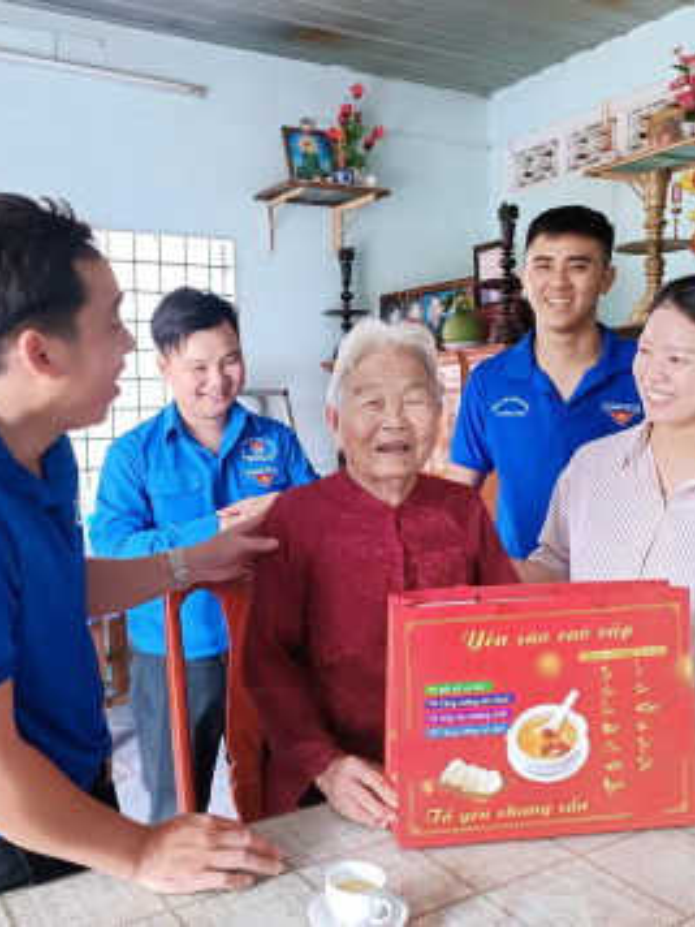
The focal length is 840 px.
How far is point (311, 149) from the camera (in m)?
4.688
